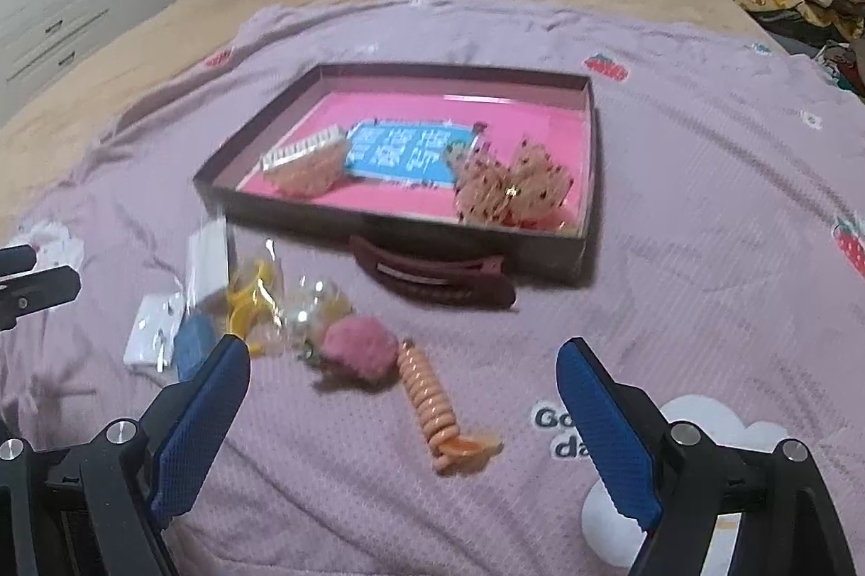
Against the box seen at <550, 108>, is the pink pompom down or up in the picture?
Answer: down
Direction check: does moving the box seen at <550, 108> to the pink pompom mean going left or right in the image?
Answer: left
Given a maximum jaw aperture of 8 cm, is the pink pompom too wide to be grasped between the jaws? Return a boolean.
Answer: False
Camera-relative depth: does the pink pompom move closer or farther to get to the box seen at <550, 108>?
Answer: farther
